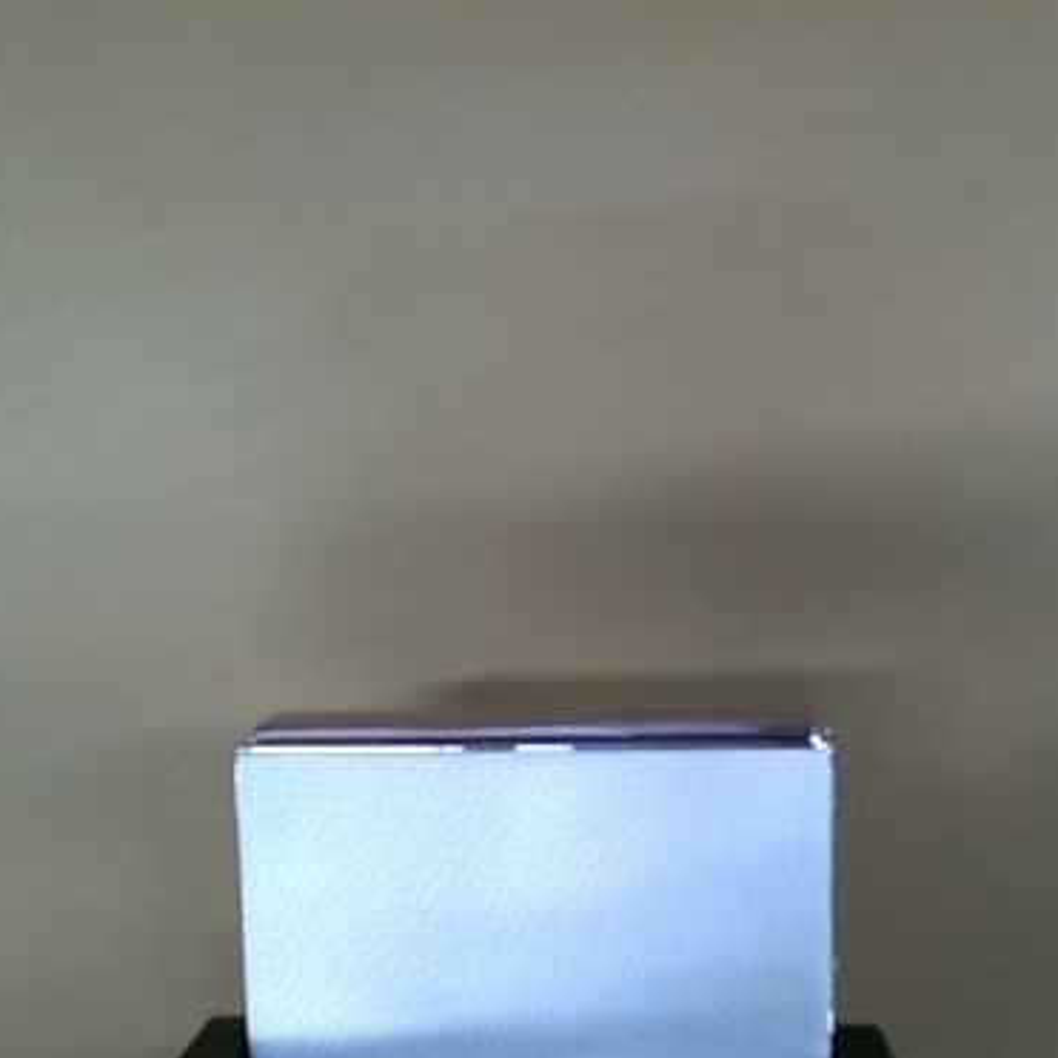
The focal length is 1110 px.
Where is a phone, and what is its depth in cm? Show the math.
Pixel: (537, 945)
Endpoints: (249, 1029), (831, 1029)
Apparent size = 831 − 249 = 582 px
Real size ≈ 7.3 cm
Distance from the camera = focal length × real size / apparent size = 1110 × 7.3 / 582 = 13.9 cm
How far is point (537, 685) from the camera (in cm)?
18.7
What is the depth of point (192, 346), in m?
0.176
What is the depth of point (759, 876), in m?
0.136
